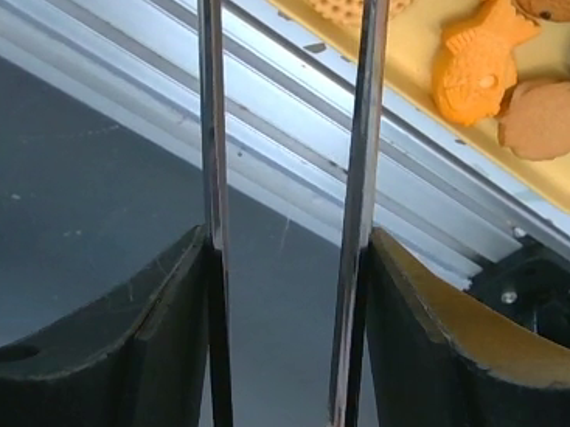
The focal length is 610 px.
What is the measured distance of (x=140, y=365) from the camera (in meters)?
0.076

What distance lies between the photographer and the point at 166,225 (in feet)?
1.189

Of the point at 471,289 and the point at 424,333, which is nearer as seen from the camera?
the point at 424,333

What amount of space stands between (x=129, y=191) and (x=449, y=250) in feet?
0.619

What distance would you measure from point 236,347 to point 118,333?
384 millimetres

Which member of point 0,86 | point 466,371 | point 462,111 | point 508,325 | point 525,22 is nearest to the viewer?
point 466,371

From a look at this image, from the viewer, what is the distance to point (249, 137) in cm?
30.9

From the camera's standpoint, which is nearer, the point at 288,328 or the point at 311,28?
the point at 311,28

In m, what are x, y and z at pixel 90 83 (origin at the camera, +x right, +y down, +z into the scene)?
(-0.093, -0.063, 0.290)

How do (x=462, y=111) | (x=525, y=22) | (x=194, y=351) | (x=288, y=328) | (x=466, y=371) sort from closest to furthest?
(x=466, y=371) < (x=194, y=351) < (x=525, y=22) < (x=462, y=111) < (x=288, y=328)

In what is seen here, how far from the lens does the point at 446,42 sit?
0.245 metres

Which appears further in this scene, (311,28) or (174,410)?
(311,28)

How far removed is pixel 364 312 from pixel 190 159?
207 millimetres

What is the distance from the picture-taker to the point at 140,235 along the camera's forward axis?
37.0 centimetres

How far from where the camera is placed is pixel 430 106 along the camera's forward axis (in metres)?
0.272

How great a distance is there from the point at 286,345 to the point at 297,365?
0.030m

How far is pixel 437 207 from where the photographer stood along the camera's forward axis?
1.110 feet

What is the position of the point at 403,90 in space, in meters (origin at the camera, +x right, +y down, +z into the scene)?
(0.053, -0.055, 0.268)

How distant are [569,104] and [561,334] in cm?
18.5

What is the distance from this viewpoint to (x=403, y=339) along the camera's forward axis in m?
0.097

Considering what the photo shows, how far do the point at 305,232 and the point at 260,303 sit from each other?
8.0cm

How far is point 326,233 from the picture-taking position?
0.358 metres

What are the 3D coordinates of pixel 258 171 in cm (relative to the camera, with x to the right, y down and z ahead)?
(-1.4, -2.3, 32.5)
